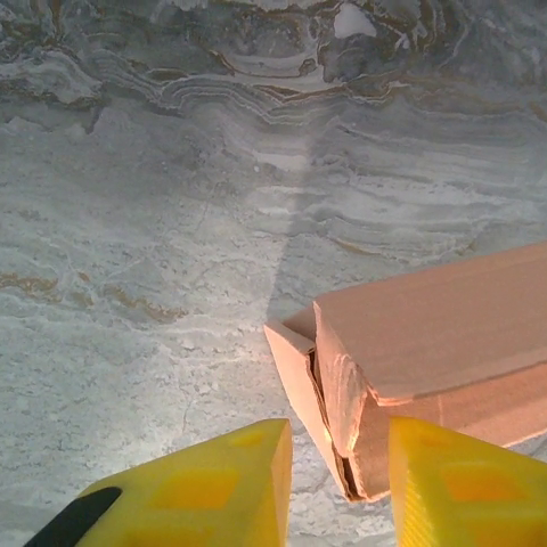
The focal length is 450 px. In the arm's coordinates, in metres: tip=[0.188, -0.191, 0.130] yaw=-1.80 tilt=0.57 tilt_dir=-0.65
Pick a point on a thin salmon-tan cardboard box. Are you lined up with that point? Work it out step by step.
Thin salmon-tan cardboard box: pixel (512, 344)
Going straight down, the gripper lands at: (280, 375)
Gap right in the picture ~ 0.036 m
Gap up in the picture ~ 0.020 m
Picture right, in the arm's axes = (cos(yaw), sin(yaw)) = (cos(-1.80), sin(-1.80)) = (-0.227, -0.974)
Picture up, in the arm's axes = (-sin(yaw), cos(yaw)) = (0.974, -0.227)
Move = gap right * picture right + gap up * picture up = 0.036 * (-0.227, -0.974) + 0.020 * (0.974, -0.227) = (0.011, -0.040) m
Goal = tip + move = (0.188, -0.191) + (0.011, -0.040) = (0.199, -0.231) m
Distance to move = sqrt(0.011**2 + (-0.040)**2) = 0.041 m
Lined up (within 0.02 m)? 0.041 >= 0.02, so no
